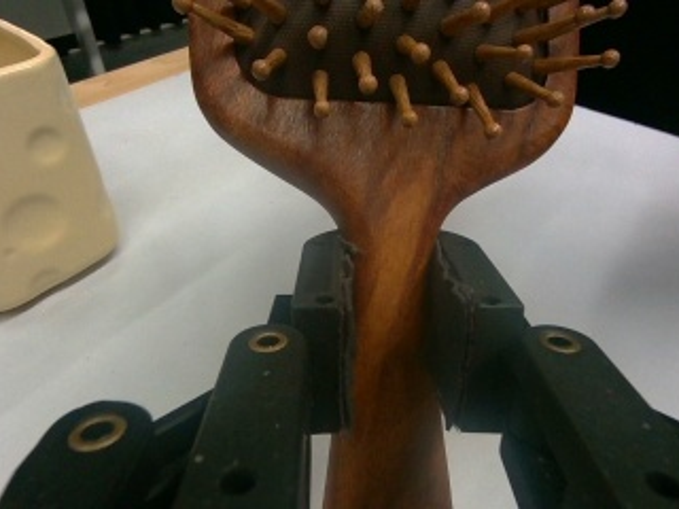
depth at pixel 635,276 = 0.264 m.
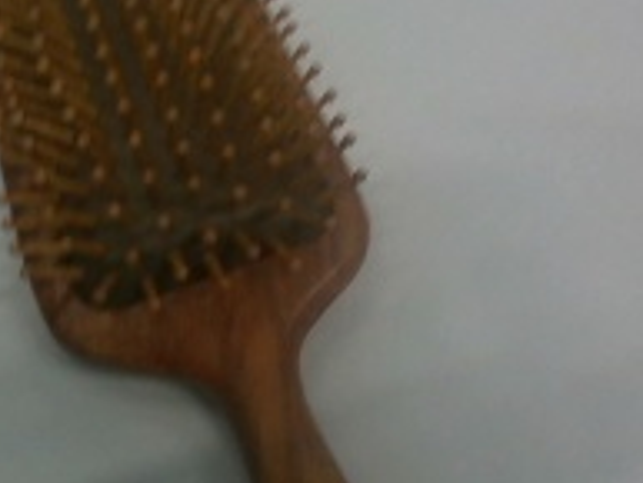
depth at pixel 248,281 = 0.164 m.
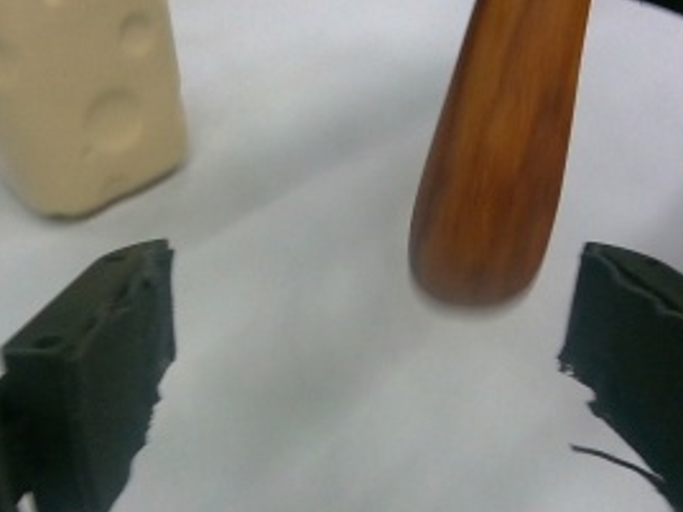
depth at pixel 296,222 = 0.259 m.
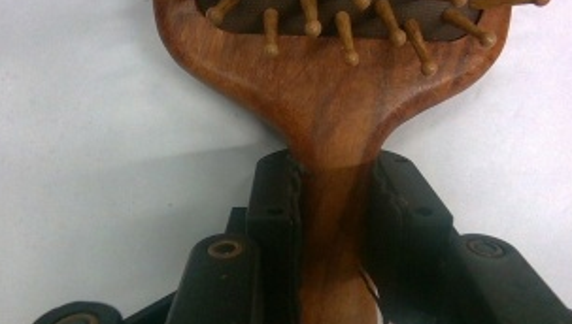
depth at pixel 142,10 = 0.103 m.
